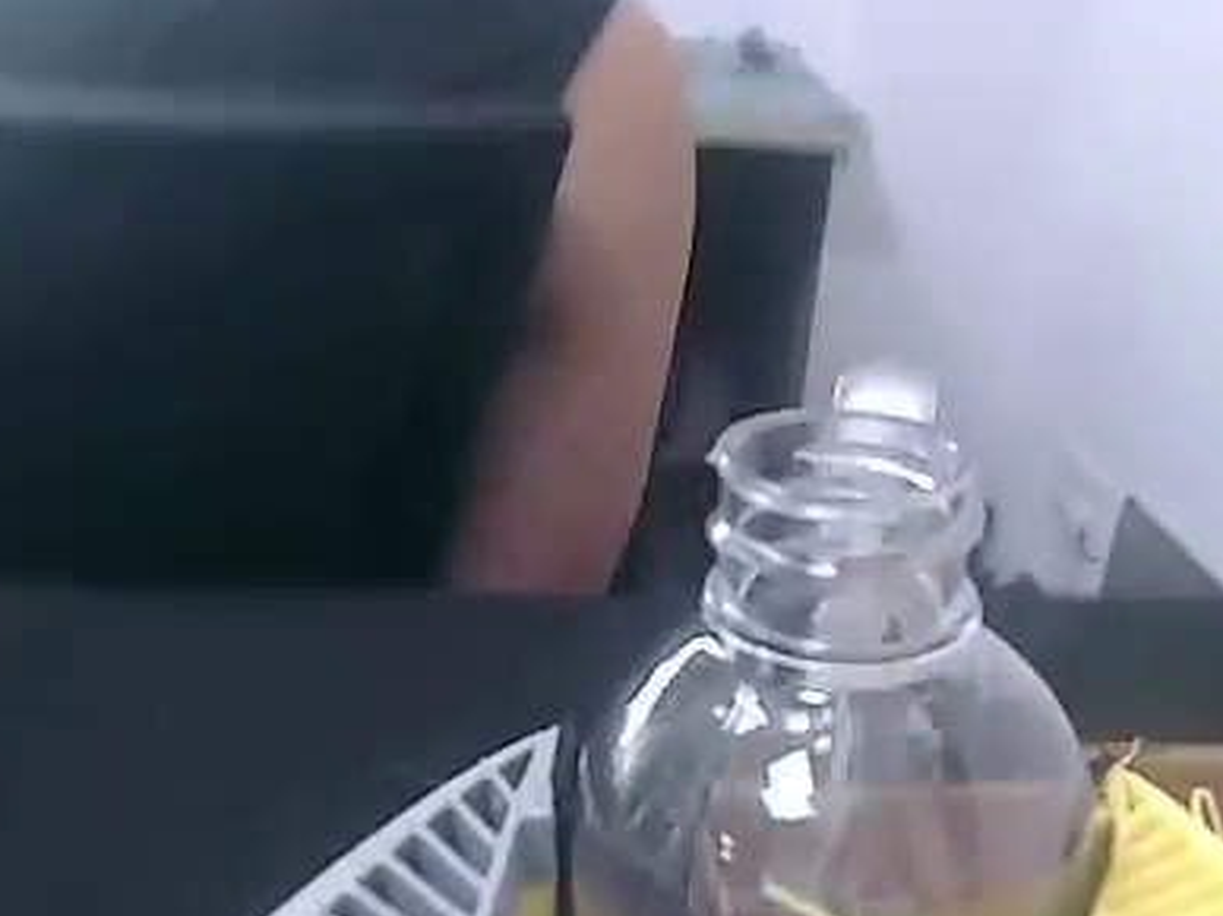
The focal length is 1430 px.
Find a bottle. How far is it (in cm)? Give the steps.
Location: (832, 860)
Opposite edges: (576, 825), (1091, 825)
Apparent size = 1091 - 576 = 515 px
Real size ≈ 4.1 cm
Distance from the camera = focal length * real size / apparent size = 1430 * 4.1 / 515 = 11.4 cm
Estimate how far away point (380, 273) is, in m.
0.566
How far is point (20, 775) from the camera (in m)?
0.376
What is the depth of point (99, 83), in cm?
50.3
